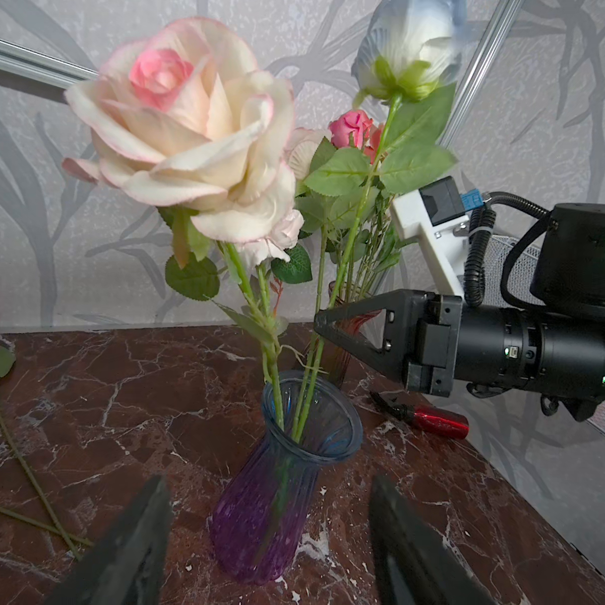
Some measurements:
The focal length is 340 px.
Does the pink rose at (352, 124) sit sideways between the cream rose at (187, 116) and the image's right edge? -> yes
Which side of the pink rose at (352, 124), left or right in the camera view, faces away from the cream rose at (187, 116)? -> right
Scanning the photo bottom row first and moving up, which gets encountered earlier, the pink rose at (352, 124) or the purple vase? -> the purple vase
Of the pink rose at (352, 124) and the cream rose at (187, 116), is the pink rose at (352, 124) the one that isn't nearer the camera? -> yes
Suppose a person claims the pink rose at (352, 124) is closer to the lens than the cream rose at (187, 116). Is that person right or wrong? -> wrong
